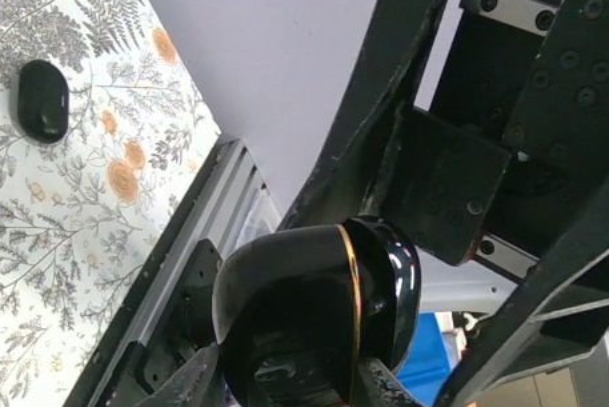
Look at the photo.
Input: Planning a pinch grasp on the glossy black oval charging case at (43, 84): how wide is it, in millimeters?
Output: Roughly 37mm.
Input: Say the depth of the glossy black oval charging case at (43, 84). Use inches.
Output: Estimated at 16.9in.
